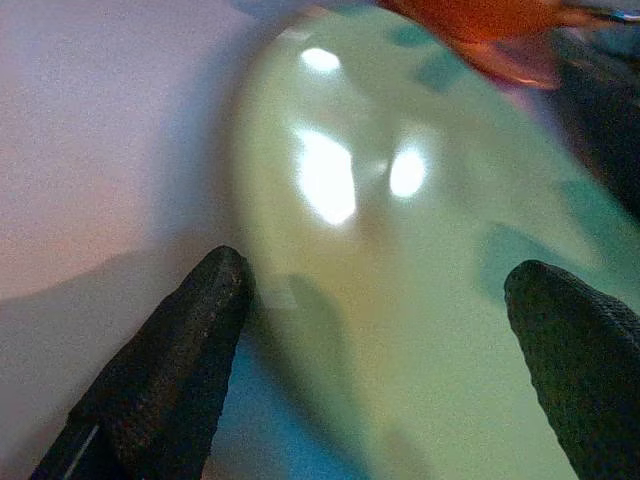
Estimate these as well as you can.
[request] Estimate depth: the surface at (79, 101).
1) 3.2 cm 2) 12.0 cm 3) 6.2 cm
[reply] 2
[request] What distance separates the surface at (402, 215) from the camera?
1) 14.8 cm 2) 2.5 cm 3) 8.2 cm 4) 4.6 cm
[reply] 1
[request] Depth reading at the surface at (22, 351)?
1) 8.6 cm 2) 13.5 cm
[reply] 1
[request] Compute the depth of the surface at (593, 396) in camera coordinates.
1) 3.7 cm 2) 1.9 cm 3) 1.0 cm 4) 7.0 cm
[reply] 4
